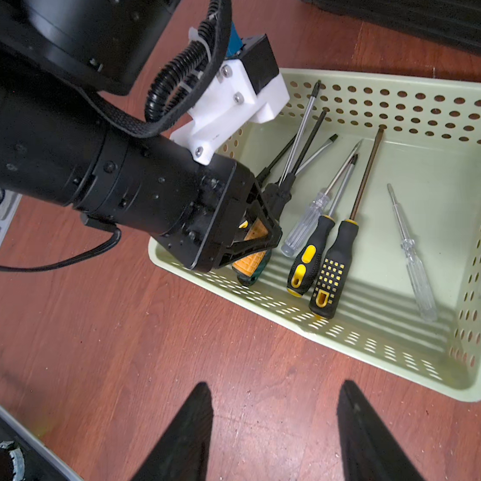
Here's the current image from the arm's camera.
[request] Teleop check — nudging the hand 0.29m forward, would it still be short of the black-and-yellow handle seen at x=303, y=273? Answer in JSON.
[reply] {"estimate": false}
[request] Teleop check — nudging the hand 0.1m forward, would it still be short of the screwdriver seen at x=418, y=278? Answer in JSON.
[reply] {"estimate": true}
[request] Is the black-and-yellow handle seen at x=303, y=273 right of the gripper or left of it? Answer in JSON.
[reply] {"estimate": "right"}
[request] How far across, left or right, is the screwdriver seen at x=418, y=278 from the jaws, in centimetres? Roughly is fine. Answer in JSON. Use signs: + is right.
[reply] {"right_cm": 13}
